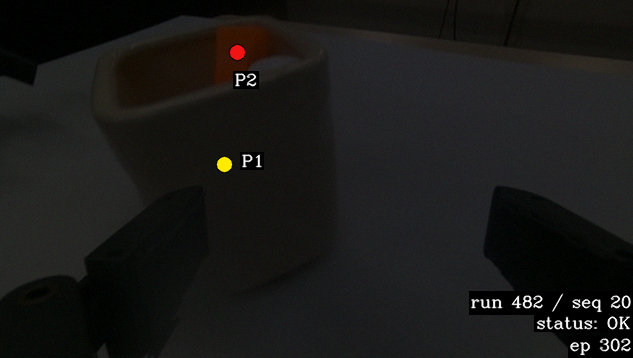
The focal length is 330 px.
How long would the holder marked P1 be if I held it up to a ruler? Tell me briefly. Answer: The estimated length of the holder marked P1 is 5.0in.
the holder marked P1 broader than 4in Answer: no
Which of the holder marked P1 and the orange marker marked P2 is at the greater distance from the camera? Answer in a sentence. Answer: Given the holder marked P1 and the orange marker marked P2, the farther one from the lens is the orange marker.
